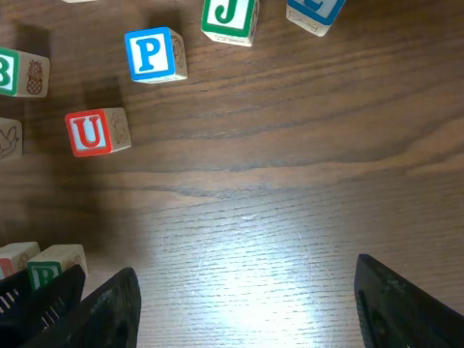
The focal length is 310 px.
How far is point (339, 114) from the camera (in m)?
0.219
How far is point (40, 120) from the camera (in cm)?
24.9
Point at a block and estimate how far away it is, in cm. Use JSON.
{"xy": [154, 44], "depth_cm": 19.6}
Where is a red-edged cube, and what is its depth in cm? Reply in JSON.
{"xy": [98, 127], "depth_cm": 21.2}
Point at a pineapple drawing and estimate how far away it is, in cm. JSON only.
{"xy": [35, 71], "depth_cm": 22.6}
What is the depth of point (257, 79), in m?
0.221
